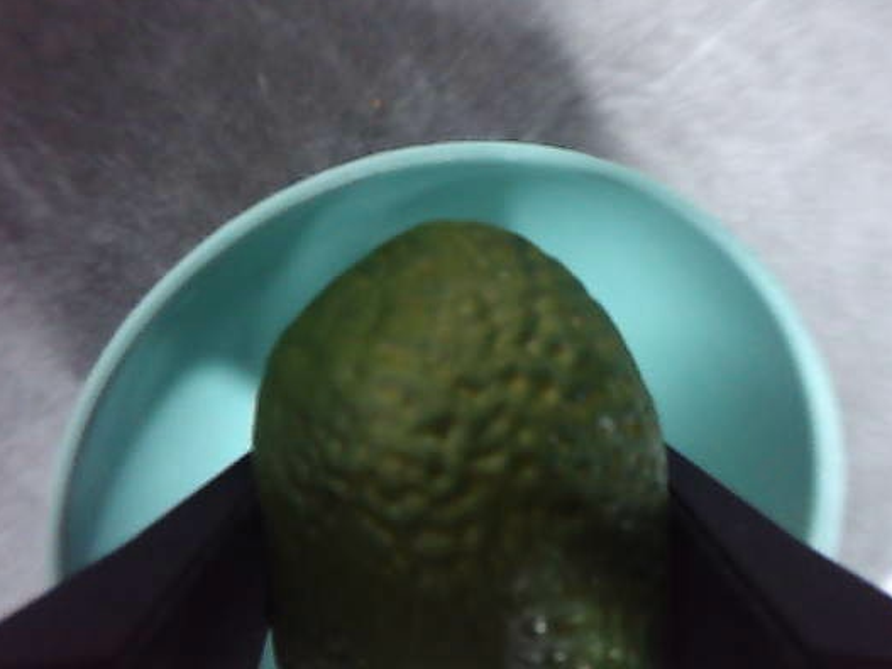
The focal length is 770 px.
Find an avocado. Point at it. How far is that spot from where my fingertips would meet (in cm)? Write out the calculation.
Where the fingertips would meet: at (469, 447), depth ~ 12.3 cm
Avocado: at (462, 469), depth ~ 7.5 cm
Forward = object depth - fingertip depth = 7.5 - 12.3 = -4.8 cm
Right of the fingertips ~ -0.1 cm
Down from the fingertips ~ -0.9 cm
Distance = sqrt(forward**2 + right**2 + down**2) = sqrt((-4.8)**2 + (-0.1)**2 + (-0.9)**2) = 4.9 cm
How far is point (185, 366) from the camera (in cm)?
12.9
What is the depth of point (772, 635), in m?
0.073
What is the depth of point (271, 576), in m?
0.090
